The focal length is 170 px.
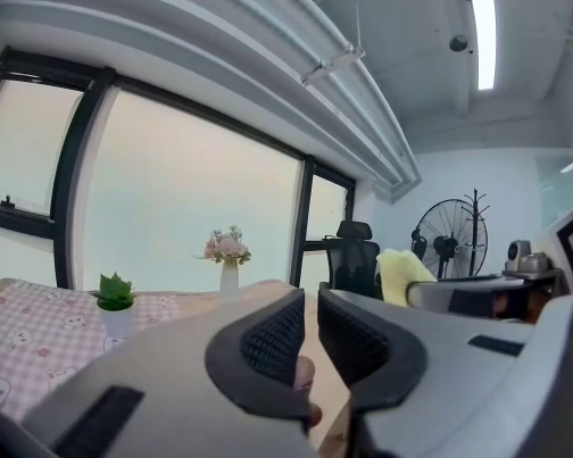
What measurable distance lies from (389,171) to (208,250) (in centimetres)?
250.1

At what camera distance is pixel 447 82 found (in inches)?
48.63

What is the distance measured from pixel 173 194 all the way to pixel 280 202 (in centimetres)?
84.9

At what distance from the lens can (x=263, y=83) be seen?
0.868 metres

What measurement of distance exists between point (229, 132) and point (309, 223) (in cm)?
112.3

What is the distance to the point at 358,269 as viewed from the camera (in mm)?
1481

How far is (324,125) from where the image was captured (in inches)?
49.94

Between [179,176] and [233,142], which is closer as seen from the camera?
[179,176]

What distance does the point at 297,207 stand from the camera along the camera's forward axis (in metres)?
1.630

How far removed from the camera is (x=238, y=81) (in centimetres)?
77.3

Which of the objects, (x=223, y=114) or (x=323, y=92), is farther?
(x=223, y=114)

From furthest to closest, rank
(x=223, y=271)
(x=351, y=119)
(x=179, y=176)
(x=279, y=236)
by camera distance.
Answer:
(x=279, y=236) → (x=351, y=119) → (x=179, y=176) → (x=223, y=271)

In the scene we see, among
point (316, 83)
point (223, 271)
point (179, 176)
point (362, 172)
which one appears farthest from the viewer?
point (362, 172)

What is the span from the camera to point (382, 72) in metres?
1.548

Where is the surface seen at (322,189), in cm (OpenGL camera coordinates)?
(39.3, 44.1, -183.2)

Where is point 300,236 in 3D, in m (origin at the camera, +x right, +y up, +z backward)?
(0.132, -0.077, -1.617)

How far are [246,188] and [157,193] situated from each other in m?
0.617

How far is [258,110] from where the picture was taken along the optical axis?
944 millimetres

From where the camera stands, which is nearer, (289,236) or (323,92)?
(323,92)

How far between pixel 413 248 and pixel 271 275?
2.016 meters

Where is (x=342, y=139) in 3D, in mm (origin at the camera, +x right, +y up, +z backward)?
(529, 866, -1447)

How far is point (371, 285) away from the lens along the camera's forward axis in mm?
1443

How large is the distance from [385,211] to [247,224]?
7.544 feet
